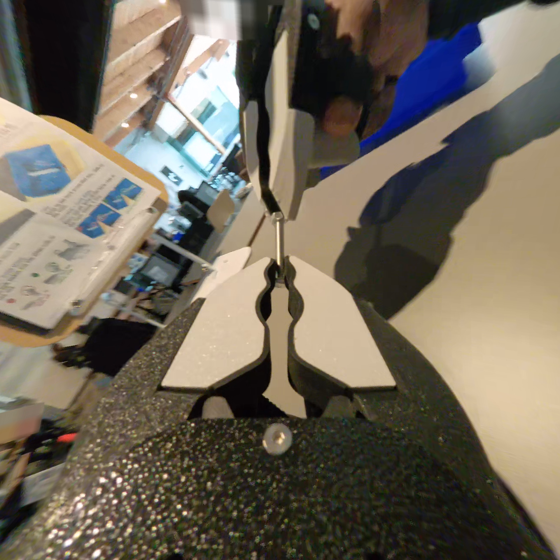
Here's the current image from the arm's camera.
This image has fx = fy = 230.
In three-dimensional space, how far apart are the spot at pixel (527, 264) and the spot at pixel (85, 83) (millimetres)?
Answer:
~4328 mm
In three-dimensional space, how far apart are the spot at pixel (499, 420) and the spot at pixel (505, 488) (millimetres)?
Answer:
~25 mm
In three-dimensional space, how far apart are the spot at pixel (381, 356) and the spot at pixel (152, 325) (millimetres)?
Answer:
~3619 mm
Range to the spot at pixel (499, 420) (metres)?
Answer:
~0.107 m
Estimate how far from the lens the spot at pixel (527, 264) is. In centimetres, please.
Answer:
~13.3 cm
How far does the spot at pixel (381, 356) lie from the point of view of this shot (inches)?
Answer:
~2.9 in
